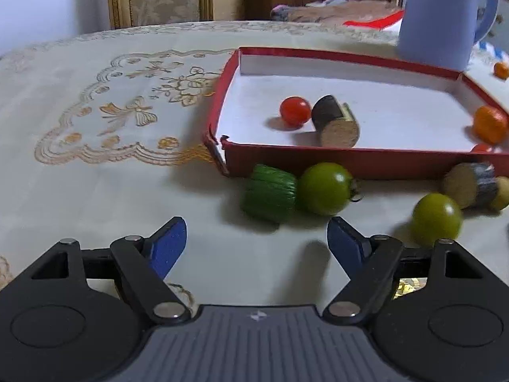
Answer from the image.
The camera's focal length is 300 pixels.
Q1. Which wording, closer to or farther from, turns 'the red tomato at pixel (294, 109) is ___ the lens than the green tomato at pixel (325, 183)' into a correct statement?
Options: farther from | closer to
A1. farther from

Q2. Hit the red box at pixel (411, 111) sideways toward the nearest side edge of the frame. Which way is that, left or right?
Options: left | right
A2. right

